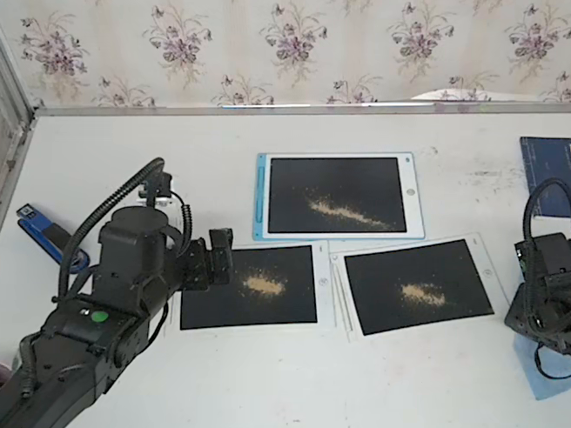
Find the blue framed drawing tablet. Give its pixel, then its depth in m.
(299, 197), 1.098 m
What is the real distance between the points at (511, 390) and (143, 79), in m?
0.846
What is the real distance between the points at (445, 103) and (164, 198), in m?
0.730
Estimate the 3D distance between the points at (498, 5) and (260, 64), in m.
0.444
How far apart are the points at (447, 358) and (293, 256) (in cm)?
28.1
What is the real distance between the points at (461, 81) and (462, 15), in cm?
15.9
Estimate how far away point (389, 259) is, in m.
1.026
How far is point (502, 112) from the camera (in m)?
1.246
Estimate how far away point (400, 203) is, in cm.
108.9
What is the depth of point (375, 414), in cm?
87.3
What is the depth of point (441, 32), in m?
1.176
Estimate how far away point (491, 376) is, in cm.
92.1
